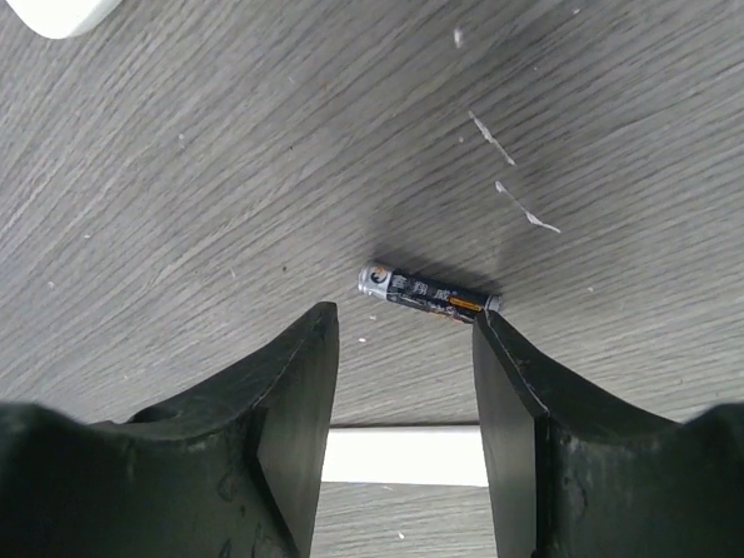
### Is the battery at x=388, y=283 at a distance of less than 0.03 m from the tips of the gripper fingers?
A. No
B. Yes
B. Yes

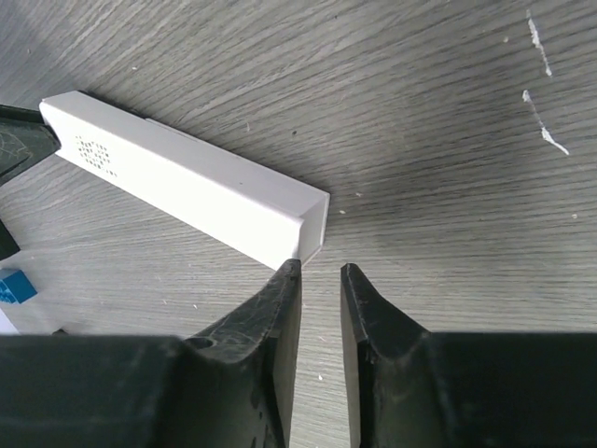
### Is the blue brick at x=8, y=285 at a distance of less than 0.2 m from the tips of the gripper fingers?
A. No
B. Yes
A. No

